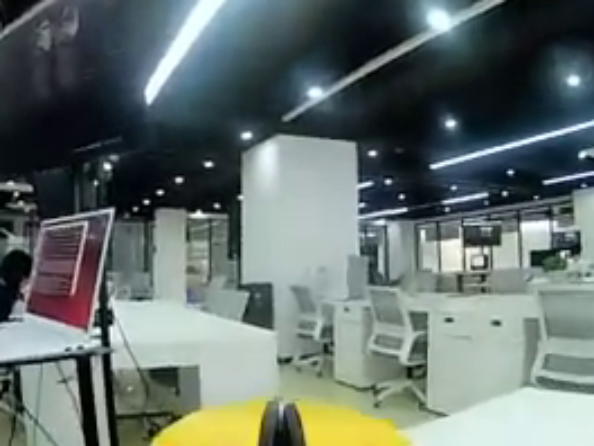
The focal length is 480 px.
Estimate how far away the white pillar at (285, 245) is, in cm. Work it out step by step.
Physical span ≈ 122.9 cm
Edges: (241, 245), (358, 245)
Span in pixels = 358 - 241 = 117 px
Depth = focal length * physical span / span in pixels = 480 * 122.9 / 117 = 504.2 cm
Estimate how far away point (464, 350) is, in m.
2.754
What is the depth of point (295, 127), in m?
5.265
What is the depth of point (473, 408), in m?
0.902
